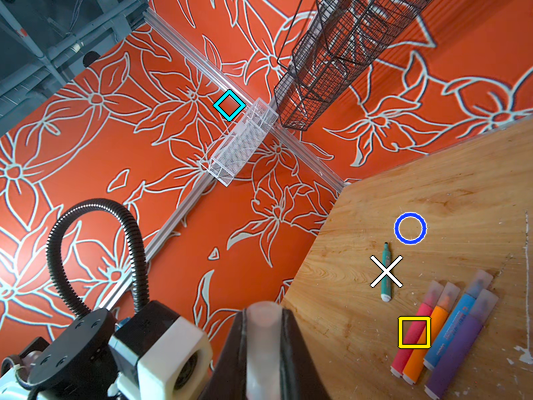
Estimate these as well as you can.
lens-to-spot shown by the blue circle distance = 45.4 cm.
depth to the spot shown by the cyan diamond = 83.9 cm.
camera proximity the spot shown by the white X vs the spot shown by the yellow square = The spot shown by the yellow square.
